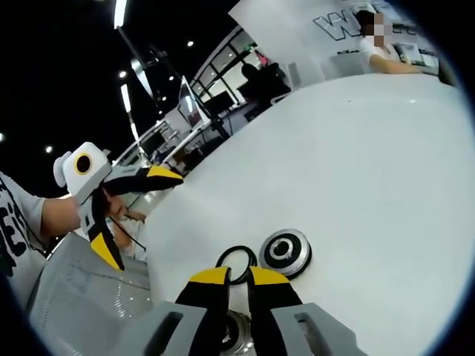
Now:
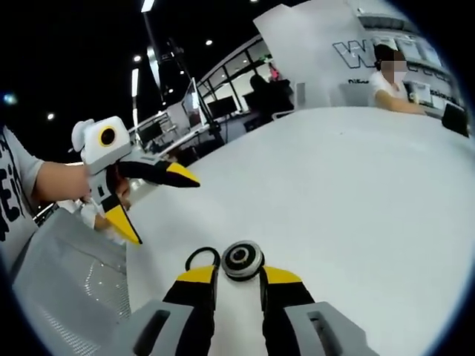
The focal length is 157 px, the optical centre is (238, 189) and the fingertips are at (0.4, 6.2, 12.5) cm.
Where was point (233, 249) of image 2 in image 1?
[271, 243]
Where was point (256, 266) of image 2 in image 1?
[305, 259]
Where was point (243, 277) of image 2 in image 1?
[291, 274]
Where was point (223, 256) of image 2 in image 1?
[260, 254]
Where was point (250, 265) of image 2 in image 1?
[297, 260]
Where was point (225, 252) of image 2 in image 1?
[262, 248]
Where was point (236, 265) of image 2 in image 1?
[279, 261]
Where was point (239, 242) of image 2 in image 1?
[276, 234]
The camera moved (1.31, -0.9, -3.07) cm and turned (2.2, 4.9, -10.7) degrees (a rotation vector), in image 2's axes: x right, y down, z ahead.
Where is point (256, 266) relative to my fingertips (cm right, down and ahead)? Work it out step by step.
Match in image 1: (305, 259)
Lens distortion: too large to triangulate
Depth ≈ 13.2 cm
Right of the camera ≈ 1.6 cm
Down from the camera ≈ 7.1 cm
Offset = (right, down, depth) - fingertips = (1.6, 7.1, 13.2) - (0.4, 6.2, 12.5) = (1.2, 0.9, 0.7) cm
Would closing now pinch that exact spot? maybe
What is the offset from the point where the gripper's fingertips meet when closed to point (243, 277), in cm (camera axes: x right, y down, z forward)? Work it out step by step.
Match in image 1: (291, 274)
Lens distortion: too large to triangulate
Depth ≈ 13.1 cm
Right of the camera ≈ 0.5 cm
Down from the camera ≈ 8.2 cm
Offset = (right, down, depth) - fingertips = (0.5, 8.2, 13.1) - (0.4, 6.2, 12.5) = (0.1, 2.0, 0.6) cm
Would closing now pinch that exact spot? no
